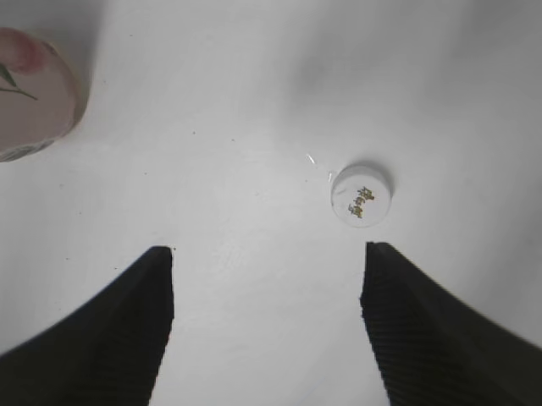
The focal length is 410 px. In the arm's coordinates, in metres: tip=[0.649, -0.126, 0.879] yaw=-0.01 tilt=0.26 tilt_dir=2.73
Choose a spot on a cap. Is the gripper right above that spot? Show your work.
Cap: at (362, 197)
Going straight down, the gripper lands at: (311, 175)
Gap right in the image ≈ 0.026 m
Gap up in the image ≈ -0.006 m
Image right, in the arm's axes = (cos(yaw), sin(yaw)) = (cos(-0.01), sin(-0.01)) = (1.000, -0.010)
Image up, in the arm's axes = (-sin(yaw), cos(yaw)) = (0.010, 1.000)
Move = gap right * image right + gap up * image up = 0.026 * (1.000, -0.010) + (-0.006) * (0.010, 1.000) = (0.026, -0.006) m
Target = tip + move = (0.649, -0.126) + (0.026, -0.006) = (0.675, -0.132) m
Length of the move = sqrt(0.026^2 + (-0.006)^2) = 0.027 m
Lined up (within 0.02 m)? 0.027 >= 0.02, so no
